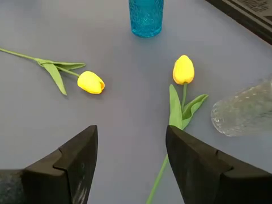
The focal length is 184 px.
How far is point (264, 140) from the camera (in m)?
0.245
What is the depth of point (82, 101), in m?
0.320
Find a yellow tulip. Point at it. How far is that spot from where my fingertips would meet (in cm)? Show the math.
Where the fingertips would meet: pixel (134, 133), depth: about 10.9 cm
Yellow tulip: pixel (184, 69), depth: about 29.2 cm
Forward = object depth - fingertip depth = 29.2 - 10.9 = 18.3 cm
Right of the fingertips: about 9.8 cm
Down from the fingertips: about -7.0 cm
Distance = sqrt(forward^2 + right^2 + down^2) = sqrt(18.3^2 + 9.8^2 + (-7.0)^2) = 21.9 cm
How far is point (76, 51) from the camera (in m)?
0.379
